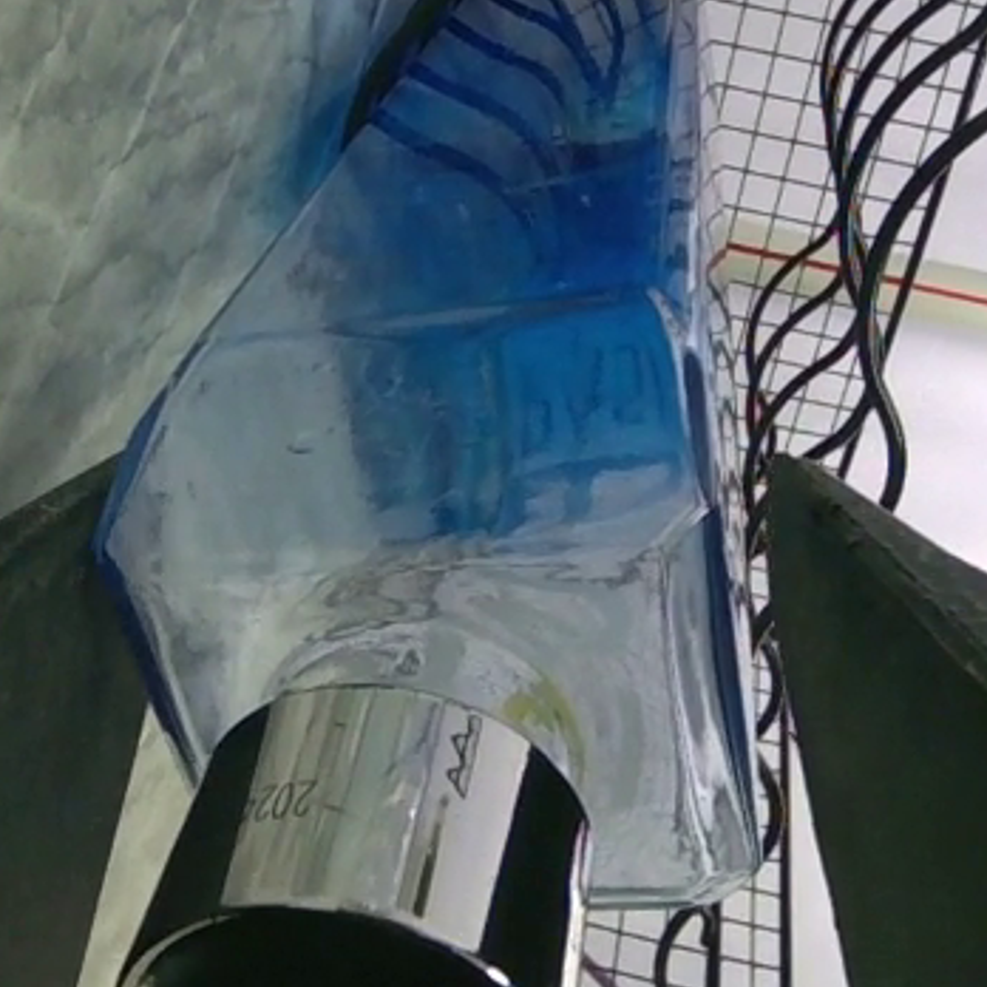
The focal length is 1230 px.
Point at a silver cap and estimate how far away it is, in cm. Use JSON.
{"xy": [370, 877], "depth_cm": 8.4}
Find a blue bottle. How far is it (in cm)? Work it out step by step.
Position in the image: (421, 537)
Edge pixels: (120, 477), (729, 433)
Apparent size = √((729 − 120)² + (477 − 433)²) = 611 px
Real size ≈ 5.9 cm
Depth = focal length × real size ÷ apparent size = 1230 × 5.9 ÷ 611 = 11.9 cm
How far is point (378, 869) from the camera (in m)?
0.085
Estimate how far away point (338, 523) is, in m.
0.113
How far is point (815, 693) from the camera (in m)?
0.122
